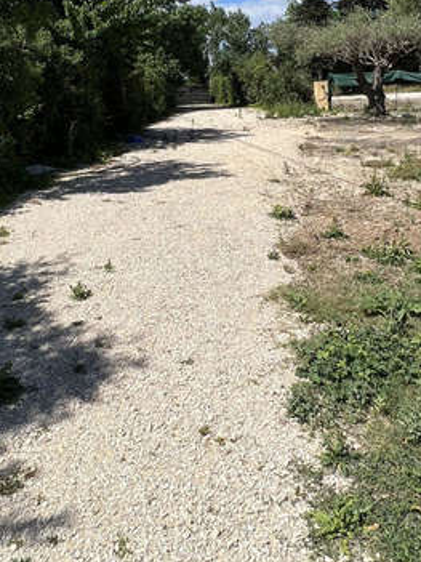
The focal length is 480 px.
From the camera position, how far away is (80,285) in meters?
4.69

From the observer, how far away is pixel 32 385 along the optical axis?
343 cm

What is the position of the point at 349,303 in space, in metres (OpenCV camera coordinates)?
(1.17, 0.11, 4.31)

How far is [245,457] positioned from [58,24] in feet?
40.3

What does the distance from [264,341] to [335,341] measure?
0.51 metres

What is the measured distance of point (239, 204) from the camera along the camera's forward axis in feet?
24.4

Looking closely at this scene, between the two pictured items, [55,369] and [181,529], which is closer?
[181,529]

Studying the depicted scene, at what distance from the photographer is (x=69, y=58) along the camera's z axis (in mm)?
11252

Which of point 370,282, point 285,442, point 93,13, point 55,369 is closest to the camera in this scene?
point 285,442

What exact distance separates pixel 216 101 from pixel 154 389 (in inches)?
1342

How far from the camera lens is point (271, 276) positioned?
494cm

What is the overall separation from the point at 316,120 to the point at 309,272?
15.0m

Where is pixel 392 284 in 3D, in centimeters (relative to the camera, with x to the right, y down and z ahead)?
(166, -5, 463)

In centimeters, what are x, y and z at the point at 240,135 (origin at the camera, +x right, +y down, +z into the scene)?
(102, -504, 1558)

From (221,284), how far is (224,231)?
5.24ft

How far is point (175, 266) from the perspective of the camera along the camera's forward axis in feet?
17.0

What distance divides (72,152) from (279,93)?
15.1 m

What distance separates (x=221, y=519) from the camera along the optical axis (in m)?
2.53

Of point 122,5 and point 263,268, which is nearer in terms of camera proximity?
point 263,268

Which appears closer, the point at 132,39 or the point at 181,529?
the point at 181,529

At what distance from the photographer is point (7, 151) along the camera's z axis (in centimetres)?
833

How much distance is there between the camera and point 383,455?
9.15 ft

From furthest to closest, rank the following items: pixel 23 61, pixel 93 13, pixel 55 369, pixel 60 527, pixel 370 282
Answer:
pixel 93 13 > pixel 23 61 > pixel 370 282 > pixel 55 369 > pixel 60 527
